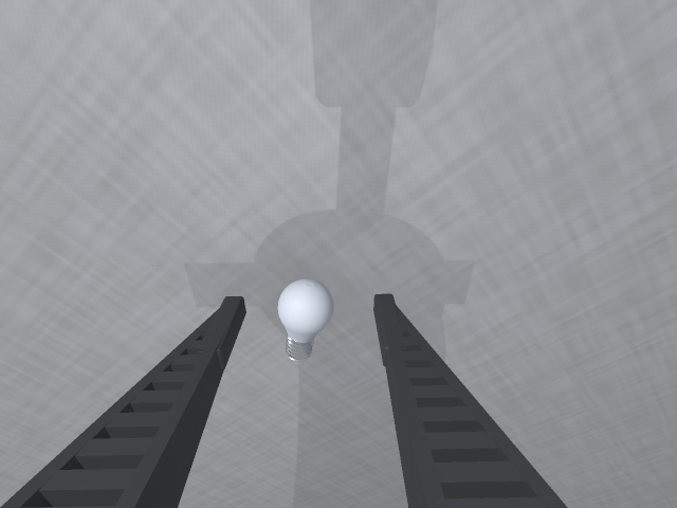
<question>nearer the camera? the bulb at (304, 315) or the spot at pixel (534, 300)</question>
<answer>the bulb at (304, 315)</answer>
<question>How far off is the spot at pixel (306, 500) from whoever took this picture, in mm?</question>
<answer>around 230 mm</answer>
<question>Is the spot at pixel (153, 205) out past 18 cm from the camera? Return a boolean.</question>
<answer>false</answer>
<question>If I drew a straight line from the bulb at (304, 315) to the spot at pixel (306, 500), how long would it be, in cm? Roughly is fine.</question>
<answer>around 20 cm</answer>
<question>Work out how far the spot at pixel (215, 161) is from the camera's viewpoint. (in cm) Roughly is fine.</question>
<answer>around 11 cm</answer>
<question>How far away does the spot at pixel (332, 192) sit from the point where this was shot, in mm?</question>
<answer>around 114 mm</answer>
